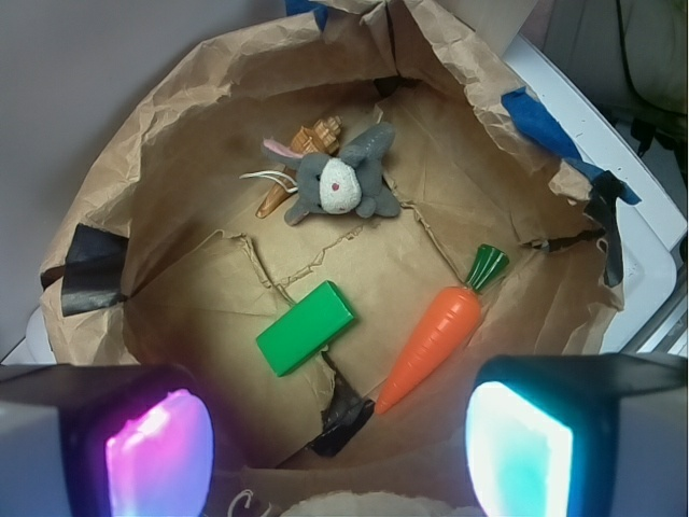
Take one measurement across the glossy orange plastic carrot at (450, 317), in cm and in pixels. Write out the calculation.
Physical span ≈ 12.9 cm
Endpoints: (378, 413), (501, 252)
Span in the image = √((501 - 378)² + (413 - 252)²) = 203 px
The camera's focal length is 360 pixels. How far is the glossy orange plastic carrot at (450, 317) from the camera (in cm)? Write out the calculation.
Depth = focal length · physical span / span in the image = 360 · 12.9 / 203 = 22.9 cm
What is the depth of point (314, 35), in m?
0.170
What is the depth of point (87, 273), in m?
0.149
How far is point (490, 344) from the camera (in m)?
0.225
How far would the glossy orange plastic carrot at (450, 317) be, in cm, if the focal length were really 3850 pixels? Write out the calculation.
Depth = focal length · physical span / span in the image = 3850 · 12.9 / 203 = 244.7 cm
